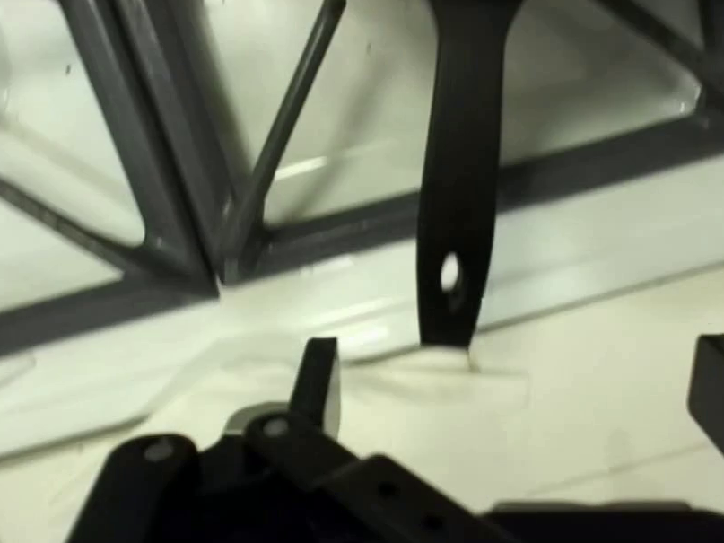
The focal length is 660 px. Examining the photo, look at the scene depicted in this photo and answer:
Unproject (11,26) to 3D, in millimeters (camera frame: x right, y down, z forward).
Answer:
(-144, -101, 280)

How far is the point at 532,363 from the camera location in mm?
277

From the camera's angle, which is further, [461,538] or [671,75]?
[671,75]

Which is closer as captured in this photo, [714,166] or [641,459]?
[714,166]

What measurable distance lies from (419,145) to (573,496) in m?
0.17

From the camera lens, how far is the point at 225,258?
26.4cm

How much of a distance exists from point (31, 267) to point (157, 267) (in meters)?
0.08

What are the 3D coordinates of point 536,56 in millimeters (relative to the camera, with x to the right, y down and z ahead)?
(71, -87, 264)

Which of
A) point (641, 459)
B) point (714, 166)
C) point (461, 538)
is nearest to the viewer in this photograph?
point (461, 538)

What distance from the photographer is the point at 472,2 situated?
171 millimetres

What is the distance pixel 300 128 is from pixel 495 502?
0.603 ft

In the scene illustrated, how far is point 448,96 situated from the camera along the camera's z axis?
6.91 inches

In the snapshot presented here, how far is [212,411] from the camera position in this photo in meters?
0.28

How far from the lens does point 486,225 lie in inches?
7.13

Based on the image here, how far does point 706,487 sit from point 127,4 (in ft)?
1.02

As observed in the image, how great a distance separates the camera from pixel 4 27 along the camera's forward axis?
28.0cm

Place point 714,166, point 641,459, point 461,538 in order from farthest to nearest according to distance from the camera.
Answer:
point 641,459 > point 714,166 > point 461,538

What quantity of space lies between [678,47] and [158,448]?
21.2cm

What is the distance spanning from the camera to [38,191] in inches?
11.68

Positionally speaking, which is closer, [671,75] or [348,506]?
[348,506]

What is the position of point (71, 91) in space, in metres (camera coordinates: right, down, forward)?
(-0.122, -0.076, 0.285)

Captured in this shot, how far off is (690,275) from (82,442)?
0.27 metres

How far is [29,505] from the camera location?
0.965ft
